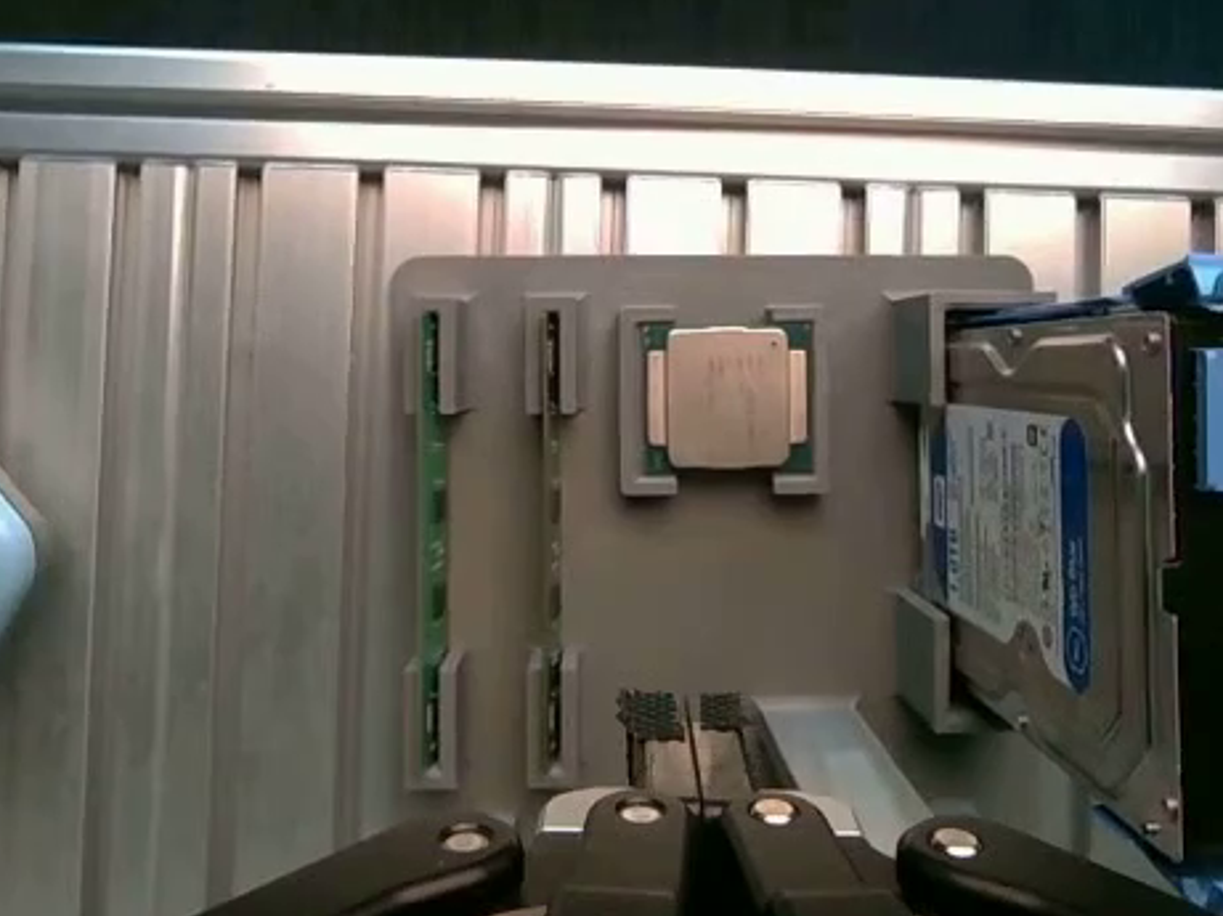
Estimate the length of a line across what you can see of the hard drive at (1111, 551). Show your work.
Real span ≈ 10.2 cm
Edge pixels: (1107, 807), (1115, 305)
Apparent span = √((1115 - 1107)² + (807 - 305)²) = 502 px
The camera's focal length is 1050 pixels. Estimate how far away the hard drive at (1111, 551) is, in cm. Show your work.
Distance = focal length × real span / apparent span = 1050 × 10.2 / 502 = 21.3 cm
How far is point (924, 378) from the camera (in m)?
0.306
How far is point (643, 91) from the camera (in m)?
0.348
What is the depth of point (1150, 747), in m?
0.196
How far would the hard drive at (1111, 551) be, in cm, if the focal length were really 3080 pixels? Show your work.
Distance = focal length × real span / apparent span = 3080 × 10.2 / 502 = 62.6 cm
